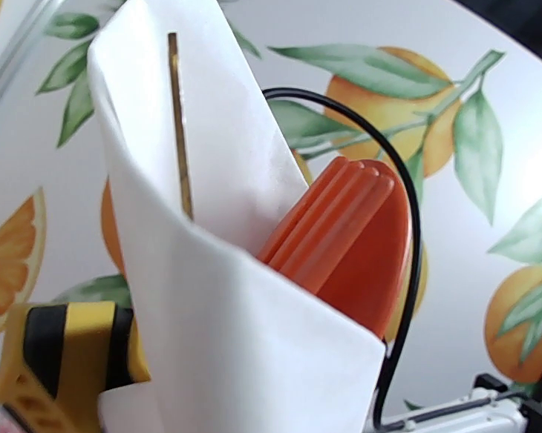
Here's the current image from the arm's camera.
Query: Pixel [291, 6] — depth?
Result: roughly 72.6 centimeters
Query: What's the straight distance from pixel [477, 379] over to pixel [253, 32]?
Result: roughly 57.0 centimeters
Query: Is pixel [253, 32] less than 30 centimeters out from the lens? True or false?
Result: false
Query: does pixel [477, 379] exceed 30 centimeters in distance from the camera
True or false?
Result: true
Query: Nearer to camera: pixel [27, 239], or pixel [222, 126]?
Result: pixel [222, 126]
